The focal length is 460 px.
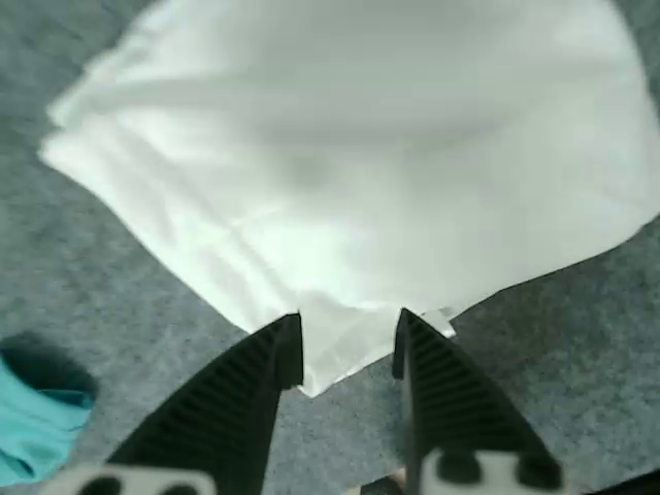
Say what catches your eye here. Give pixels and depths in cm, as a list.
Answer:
- teal shirt [30,439]: 20.4 cm
- white shirt [352,155]: 16.0 cm

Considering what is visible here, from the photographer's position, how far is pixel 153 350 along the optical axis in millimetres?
204

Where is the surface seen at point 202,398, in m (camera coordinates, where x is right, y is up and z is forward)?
(-0.026, -0.031, 0.095)

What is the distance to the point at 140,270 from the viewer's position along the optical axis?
0.191 metres

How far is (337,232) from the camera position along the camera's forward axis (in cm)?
16.4

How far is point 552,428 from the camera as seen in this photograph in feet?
0.705

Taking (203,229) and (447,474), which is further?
(203,229)

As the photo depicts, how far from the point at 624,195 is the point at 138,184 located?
166 mm

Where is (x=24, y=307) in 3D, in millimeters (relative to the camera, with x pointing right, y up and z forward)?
(-129, -25, 199)

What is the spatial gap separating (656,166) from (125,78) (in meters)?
0.180

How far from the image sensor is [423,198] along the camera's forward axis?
6.42 inches

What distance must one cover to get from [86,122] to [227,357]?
102 mm

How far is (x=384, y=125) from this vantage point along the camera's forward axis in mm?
158

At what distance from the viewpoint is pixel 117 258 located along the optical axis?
190 millimetres

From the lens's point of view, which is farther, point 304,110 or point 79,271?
point 79,271

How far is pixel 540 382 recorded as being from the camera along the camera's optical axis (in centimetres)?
20.6

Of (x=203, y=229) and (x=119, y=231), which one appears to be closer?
(x=203, y=229)

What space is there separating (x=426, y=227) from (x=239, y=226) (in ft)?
0.216
